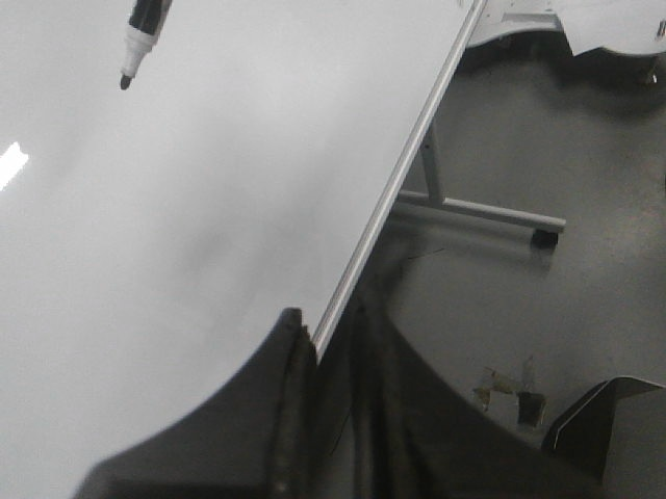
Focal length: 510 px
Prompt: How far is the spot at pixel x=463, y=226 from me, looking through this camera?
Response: 137.5 cm.

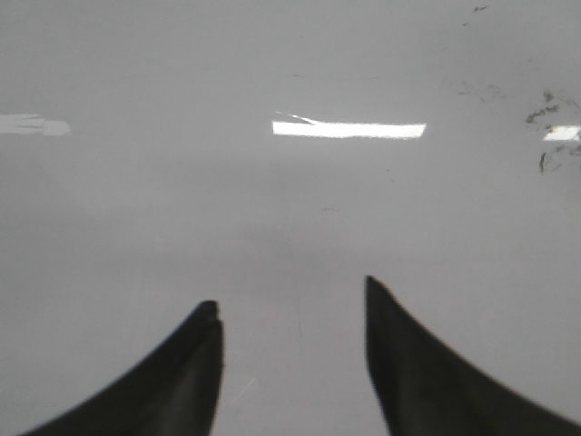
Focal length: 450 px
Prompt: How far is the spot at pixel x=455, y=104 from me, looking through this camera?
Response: 33.0 cm.

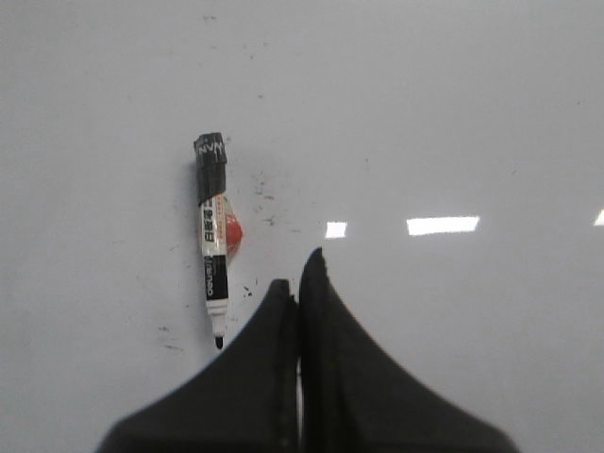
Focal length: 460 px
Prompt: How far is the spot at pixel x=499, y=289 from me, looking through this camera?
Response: 32.5 cm.

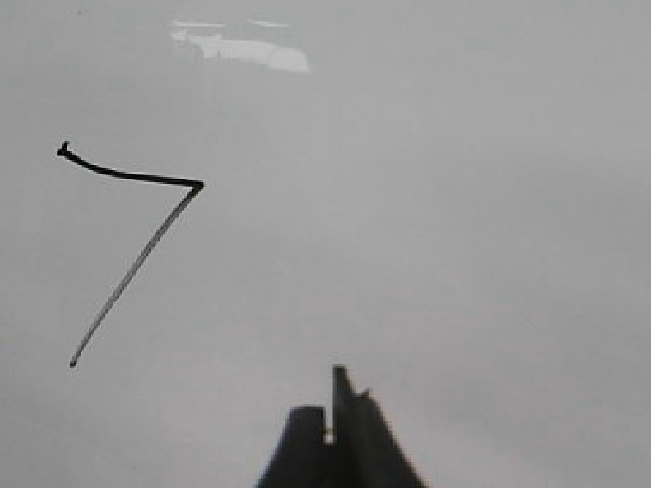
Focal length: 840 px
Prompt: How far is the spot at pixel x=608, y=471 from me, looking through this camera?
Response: 33.2 cm.

